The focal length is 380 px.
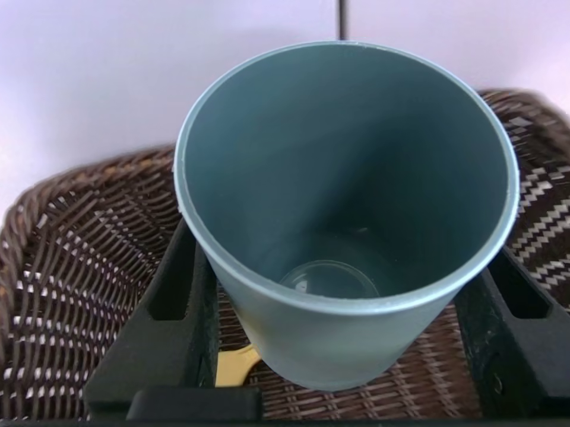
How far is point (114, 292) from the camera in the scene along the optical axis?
24.7cm

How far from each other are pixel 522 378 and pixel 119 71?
7.24 inches

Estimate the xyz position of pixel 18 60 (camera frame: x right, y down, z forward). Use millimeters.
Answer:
(-111, -64, 163)

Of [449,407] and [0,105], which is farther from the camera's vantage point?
[449,407]

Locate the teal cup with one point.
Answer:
[344,201]

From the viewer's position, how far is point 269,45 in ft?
0.562

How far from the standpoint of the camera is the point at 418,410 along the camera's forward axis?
0.709ft

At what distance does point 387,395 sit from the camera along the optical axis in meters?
0.221

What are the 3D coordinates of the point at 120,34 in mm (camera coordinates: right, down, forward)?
(-67, -73, 159)

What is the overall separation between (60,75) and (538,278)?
10.24 inches

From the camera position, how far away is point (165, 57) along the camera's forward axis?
0.558 ft

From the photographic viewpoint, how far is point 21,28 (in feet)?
0.500

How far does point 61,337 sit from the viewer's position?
20.1 centimetres

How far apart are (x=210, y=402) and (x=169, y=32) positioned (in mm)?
148

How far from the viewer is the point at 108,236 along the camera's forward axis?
0.772 feet

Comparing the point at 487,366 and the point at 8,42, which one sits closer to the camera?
the point at 487,366

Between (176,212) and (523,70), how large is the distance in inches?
8.39

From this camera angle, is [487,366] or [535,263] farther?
[535,263]
